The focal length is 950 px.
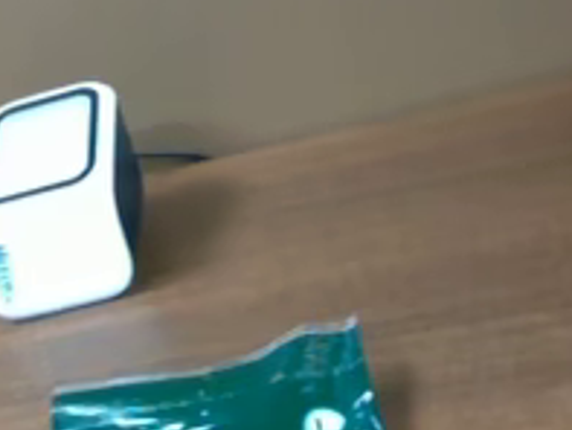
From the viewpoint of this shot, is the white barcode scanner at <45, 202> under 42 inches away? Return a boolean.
True

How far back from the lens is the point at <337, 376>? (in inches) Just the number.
14.8

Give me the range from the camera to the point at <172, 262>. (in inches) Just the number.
21.1

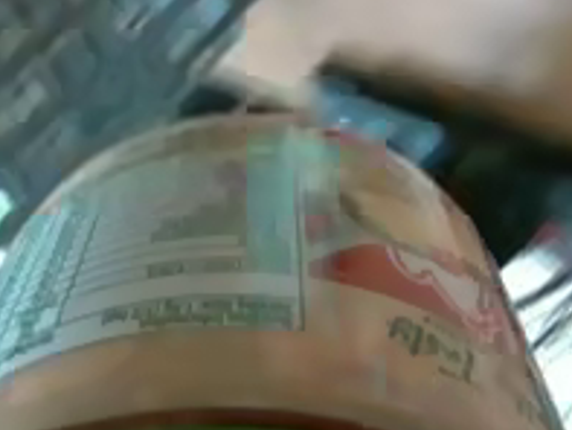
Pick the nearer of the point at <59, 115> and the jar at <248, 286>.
jar at <248, 286>

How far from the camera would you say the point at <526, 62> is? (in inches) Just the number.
16.9

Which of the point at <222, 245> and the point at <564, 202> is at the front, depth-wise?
point at <222, 245>

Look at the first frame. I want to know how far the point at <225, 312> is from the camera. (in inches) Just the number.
18.8

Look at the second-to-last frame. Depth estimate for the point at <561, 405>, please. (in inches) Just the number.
14.2

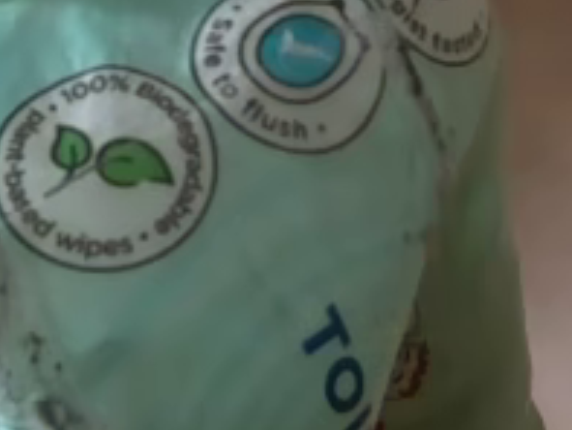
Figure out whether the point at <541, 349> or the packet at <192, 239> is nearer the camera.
packet at <192, 239>

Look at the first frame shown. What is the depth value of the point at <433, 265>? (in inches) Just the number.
18.2

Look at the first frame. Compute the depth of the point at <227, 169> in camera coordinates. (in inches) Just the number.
24.6

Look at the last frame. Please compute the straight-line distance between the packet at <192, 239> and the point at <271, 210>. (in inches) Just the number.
0.3

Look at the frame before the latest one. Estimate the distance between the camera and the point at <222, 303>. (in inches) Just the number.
3.2

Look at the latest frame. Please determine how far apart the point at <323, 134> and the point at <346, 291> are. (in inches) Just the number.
0.5

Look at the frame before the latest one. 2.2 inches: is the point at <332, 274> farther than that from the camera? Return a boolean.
True

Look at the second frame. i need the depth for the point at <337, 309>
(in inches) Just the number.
3.2

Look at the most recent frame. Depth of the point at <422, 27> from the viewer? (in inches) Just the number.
3.5

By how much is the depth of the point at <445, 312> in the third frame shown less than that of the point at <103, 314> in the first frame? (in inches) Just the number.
16.0

